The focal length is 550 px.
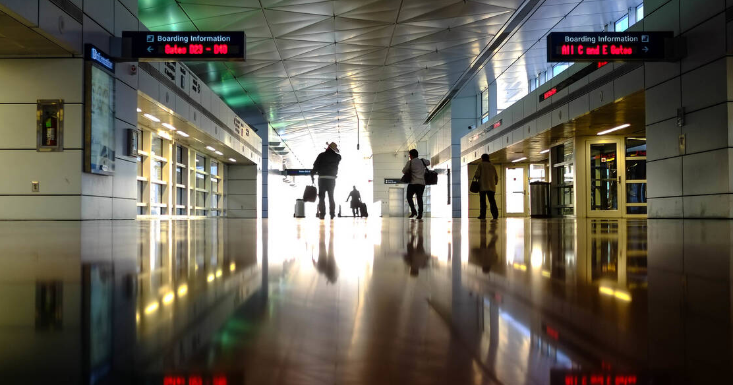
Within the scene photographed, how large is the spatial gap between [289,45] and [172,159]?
6804mm

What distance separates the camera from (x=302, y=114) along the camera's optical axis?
3139cm

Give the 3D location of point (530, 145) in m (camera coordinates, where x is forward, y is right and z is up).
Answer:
(22.88, 6.85, 1.97)

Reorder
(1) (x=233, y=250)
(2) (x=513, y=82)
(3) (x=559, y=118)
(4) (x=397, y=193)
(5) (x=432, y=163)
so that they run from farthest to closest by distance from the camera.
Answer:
(4) (x=397, y=193)
(5) (x=432, y=163)
(2) (x=513, y=82)
(3) (x=559, y=118)
(1) (x=233, y=250)

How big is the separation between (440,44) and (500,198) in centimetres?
1253

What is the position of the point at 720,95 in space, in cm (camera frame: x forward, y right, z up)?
(1027, 660, 180)

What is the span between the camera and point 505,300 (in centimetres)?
101

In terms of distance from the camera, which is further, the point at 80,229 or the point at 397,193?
the point at 397,193

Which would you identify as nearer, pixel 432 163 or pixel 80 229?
pixel 80 229

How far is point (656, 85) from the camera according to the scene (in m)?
12.5

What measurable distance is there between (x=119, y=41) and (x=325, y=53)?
971 cm

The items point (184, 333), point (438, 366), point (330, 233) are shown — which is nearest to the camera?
point (438, 366)

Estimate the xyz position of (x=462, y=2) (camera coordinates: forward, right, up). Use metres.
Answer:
(15.68, 2.75, 5.45)

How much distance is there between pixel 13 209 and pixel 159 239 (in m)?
8.60

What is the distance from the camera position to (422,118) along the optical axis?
115 ft

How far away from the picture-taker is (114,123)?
11.5 m

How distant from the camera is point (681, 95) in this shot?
1151 centimetres

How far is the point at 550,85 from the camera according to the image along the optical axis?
19.1 metres

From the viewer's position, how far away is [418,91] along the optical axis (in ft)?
88.4

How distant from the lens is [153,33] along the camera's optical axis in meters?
11.3

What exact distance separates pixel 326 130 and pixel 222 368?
38013 millimetres

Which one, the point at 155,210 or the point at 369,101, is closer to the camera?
the point at 155,210

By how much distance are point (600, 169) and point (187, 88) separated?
14.5 m
